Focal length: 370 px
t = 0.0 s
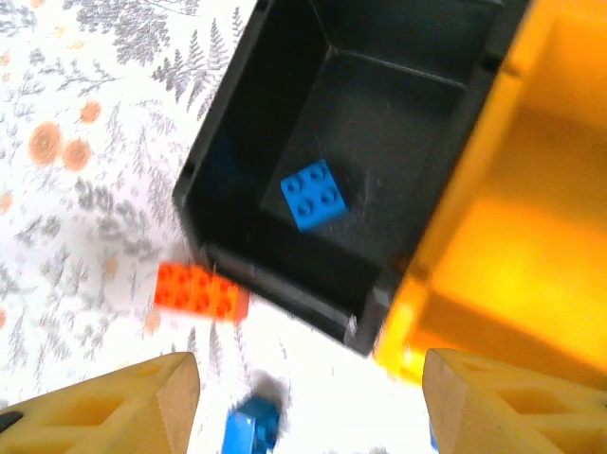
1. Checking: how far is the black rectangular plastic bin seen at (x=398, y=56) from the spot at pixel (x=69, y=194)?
285 millimetres
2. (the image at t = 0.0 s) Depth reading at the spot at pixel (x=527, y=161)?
207 millimetres
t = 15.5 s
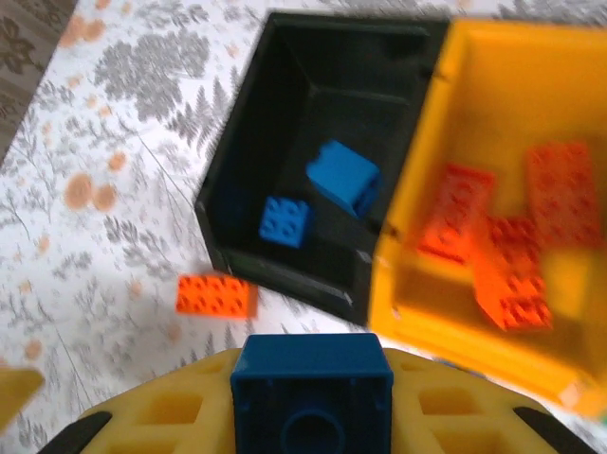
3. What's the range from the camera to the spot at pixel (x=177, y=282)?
319 millimetres
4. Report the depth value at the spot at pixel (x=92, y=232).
366 millimetres
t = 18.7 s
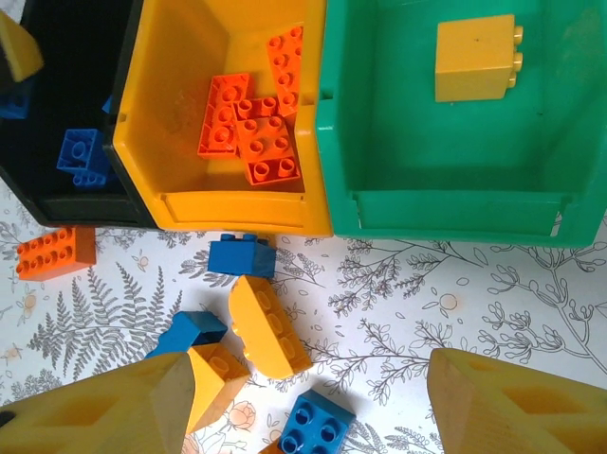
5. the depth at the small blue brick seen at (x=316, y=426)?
197 millimetres
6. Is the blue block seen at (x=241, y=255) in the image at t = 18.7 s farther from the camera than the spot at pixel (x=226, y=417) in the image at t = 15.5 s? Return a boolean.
true
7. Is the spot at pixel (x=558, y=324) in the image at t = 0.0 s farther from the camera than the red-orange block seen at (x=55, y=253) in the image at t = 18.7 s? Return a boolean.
false
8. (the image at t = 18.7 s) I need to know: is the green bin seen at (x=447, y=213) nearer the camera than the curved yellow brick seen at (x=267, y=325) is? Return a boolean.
true
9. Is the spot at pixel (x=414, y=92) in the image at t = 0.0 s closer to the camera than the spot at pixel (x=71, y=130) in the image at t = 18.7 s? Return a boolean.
true
